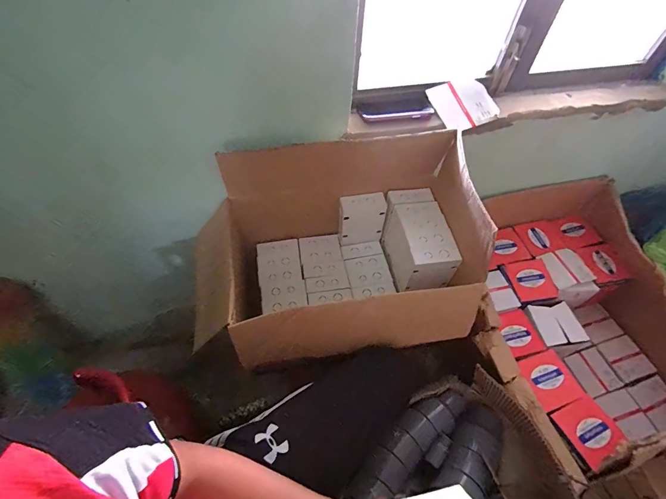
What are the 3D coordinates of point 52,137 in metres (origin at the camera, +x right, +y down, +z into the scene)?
(-0.270, -0.108, 0.336)

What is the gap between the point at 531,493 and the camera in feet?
2.12

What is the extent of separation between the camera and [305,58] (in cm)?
53.9

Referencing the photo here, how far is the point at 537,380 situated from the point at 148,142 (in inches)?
36.21

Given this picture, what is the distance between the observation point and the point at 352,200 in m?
0.83

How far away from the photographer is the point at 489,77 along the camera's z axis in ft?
2.59

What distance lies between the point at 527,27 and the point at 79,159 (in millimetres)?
829

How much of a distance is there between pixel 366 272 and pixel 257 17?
22.42 inches

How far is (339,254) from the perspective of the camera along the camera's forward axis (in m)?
0.88

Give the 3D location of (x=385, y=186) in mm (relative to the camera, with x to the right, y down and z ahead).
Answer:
(122, -148, 820)

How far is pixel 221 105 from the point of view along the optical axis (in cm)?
51.1

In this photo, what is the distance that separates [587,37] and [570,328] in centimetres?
73.2

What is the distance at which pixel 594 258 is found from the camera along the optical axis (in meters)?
1.04

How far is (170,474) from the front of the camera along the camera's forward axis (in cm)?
33.3

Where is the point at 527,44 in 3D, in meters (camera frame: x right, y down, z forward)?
(0.410, -0.431, 0.738)

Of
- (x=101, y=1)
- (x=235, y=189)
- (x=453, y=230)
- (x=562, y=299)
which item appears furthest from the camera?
(x=562, y=299)

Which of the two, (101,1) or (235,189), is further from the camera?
(235,189)

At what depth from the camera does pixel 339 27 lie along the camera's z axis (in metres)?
0.53

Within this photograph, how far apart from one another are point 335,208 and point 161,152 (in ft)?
1.42

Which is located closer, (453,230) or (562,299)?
(453,230)

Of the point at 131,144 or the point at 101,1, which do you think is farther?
the point at 131,144

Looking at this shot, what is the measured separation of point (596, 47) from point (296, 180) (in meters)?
0.83

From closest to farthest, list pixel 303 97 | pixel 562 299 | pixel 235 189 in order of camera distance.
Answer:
pixel 303 97 → pixel 235 189 → pixel 562 299
